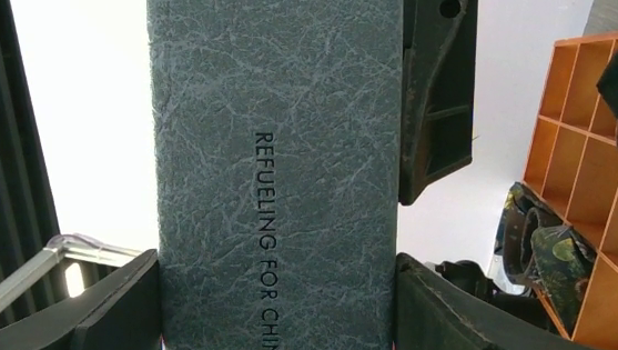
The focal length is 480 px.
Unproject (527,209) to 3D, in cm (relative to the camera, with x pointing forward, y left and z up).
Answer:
(55.5, -24.8, -4.0)

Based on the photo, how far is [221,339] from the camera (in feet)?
0.41

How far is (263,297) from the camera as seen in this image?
0.12m

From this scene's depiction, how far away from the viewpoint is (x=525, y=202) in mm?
555

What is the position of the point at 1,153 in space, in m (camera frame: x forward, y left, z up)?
(2.685, 1.779, 0.123)

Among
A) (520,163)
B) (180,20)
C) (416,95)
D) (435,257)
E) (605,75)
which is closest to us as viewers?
(180,20)

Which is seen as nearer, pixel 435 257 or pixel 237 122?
pixel 237 122

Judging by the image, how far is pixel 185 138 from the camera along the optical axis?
0.401ft

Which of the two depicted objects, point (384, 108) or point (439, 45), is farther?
point (439, 45)

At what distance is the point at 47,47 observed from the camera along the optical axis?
0.93 meters

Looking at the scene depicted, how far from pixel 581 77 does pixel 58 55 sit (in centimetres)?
89.7

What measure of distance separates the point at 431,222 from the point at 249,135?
2.654 ft

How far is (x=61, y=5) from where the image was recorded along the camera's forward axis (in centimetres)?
88.4

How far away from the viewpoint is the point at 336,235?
0.12m

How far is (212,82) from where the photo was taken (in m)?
0.12

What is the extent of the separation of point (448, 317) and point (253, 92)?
0.07 meters

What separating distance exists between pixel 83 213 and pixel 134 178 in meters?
0.21

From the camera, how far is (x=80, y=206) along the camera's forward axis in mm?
1121

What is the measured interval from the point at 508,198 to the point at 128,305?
598mm

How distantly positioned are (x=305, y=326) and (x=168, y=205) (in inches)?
1.90

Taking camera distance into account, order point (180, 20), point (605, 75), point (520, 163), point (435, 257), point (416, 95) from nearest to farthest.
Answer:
point (180, 20) → point (416, 95) → point (605, 75) → point (520, 163) → point (435, 257)

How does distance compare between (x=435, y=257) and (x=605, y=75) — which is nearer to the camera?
(x=605, y=75)

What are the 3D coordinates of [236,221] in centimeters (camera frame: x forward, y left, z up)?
(12.3, 1.9, -1.2)
